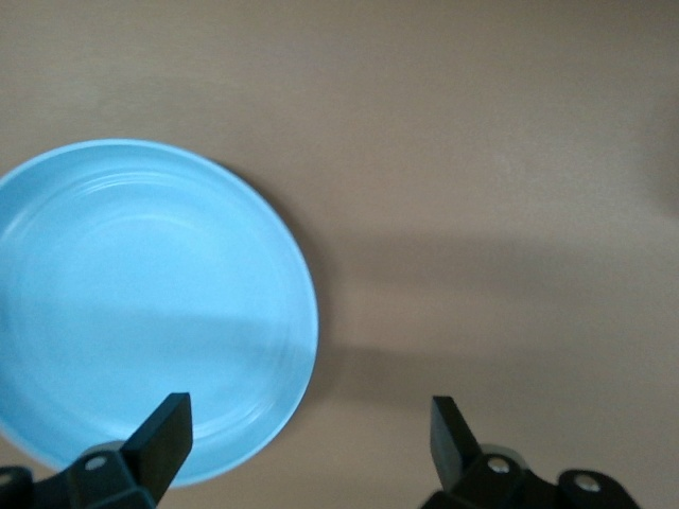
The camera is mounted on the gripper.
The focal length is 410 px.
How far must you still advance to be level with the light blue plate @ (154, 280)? 0.073 metres.
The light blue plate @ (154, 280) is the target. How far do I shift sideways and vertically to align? 0.095 metres to the left, 0.038 metres up.
